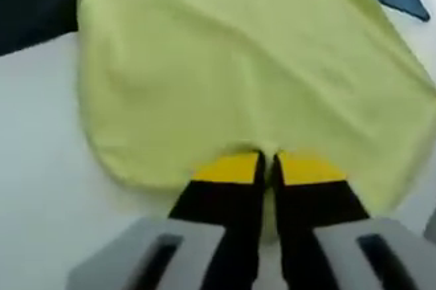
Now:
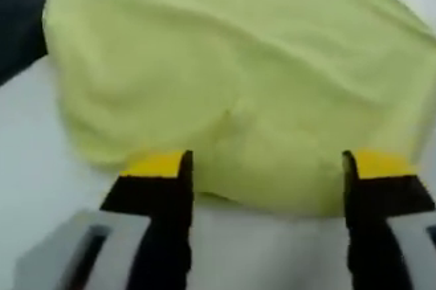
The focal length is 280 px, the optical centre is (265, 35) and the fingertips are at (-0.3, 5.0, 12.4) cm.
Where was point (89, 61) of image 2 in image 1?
[115, 47]
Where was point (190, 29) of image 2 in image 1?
[215, 39]
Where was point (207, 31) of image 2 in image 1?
[231, 43]
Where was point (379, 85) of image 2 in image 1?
[378, 125]
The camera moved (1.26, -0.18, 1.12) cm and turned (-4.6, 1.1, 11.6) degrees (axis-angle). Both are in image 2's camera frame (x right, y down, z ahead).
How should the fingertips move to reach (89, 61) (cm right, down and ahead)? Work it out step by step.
In image 1: (115, 47)
Lens distortion: too large to triangulate
Depth by eye: about 14.1 cm
Right of the camera: about -10.4 cm
Down from the camera: about 1.5 cm
From the fingertips = (right, down, depth) - fingertips = (-10.4, 1.5, 14.1) - (-0.3, 5.0, 12.4) = (-10.1, -3.5, 1.7) cm
Between the fingers? no
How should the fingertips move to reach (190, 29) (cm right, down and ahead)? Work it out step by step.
In image 1: (215, 39)
Lens distortion: too large to triangulate
Depth by eye: about 18.8 cm
Right of the camera: about -5.2 cm
Down from the camera: about -0.4 cm
From the fingertips = (right, down, depth) - fingertips = (-5.2, -0.4, 18.8) - (-0.3, 5.0, 12.4) = (-4.9, -5.4, 6.4) cm
Between the fingers? no
